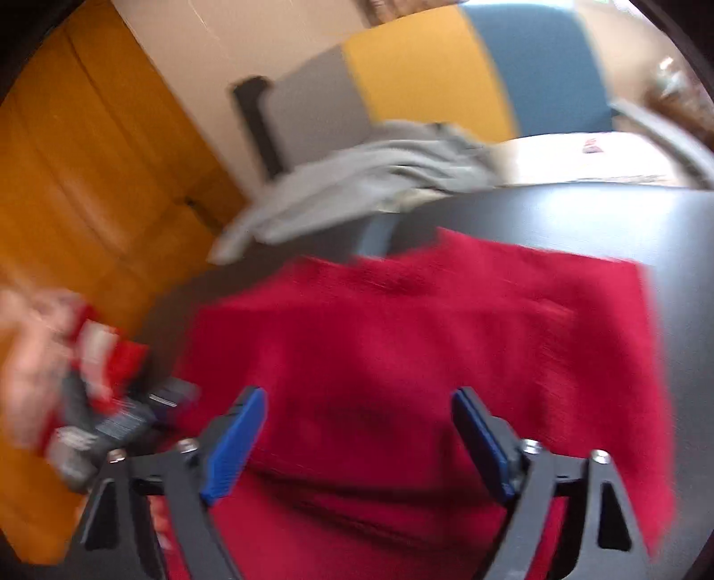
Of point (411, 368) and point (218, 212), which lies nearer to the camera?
Point (411, 368) is in front.
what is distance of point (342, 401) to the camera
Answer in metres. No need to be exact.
Point (342, 401) sits about 0.16 m away.
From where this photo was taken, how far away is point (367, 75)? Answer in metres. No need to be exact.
Point (367, 75) sits about 0.56 m away.
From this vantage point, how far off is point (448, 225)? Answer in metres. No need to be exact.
Around 0.27 m.
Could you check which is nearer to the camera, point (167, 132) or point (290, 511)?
Should be point (290, 511).
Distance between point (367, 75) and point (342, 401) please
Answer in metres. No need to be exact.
Estimated: 0.82 m.
